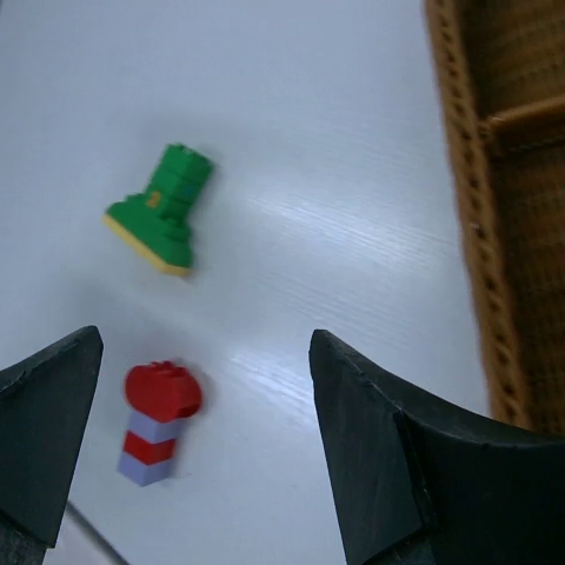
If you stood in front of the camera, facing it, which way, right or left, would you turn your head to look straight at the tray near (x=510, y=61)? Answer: left
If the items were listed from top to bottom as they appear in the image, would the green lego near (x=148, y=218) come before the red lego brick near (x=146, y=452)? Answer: yes
